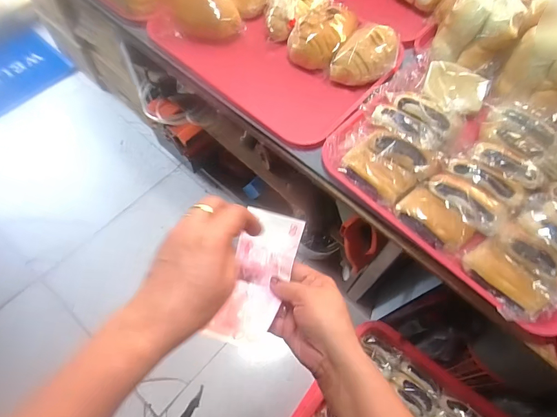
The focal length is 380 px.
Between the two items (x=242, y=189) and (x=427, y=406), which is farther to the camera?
(x=242, y=189)

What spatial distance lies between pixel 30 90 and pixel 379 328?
4.985 ft

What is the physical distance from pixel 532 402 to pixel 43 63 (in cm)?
197.2

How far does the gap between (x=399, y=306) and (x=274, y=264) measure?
0.651m

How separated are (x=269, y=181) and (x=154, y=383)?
0.665m

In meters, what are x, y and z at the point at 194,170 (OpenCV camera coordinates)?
(-0.297, -0.133, 1.338)

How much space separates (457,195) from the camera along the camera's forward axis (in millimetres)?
532

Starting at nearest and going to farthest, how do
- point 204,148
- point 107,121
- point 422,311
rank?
point 422,311 → point 204,148 → point 107,121

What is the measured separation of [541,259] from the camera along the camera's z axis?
477mm

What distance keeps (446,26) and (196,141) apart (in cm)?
86.1

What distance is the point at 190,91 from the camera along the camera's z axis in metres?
0.707

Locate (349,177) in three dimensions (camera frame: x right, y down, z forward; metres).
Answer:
(0.109, -0.047, 0.581)

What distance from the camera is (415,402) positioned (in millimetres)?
827

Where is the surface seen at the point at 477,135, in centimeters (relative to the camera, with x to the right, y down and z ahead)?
(31.5, -11.5, 60.2)

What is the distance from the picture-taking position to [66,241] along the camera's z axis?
124.4 centimetres

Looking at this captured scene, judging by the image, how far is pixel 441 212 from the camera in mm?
530

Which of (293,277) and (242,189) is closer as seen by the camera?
(293,277)

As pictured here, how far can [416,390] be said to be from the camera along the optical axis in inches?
32.56

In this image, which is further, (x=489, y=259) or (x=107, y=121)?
(x=107, y=121)

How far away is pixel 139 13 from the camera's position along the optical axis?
67.9cm

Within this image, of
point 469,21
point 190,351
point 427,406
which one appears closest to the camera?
point 469,21

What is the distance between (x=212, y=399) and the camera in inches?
42.48

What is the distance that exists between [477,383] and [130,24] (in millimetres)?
1119
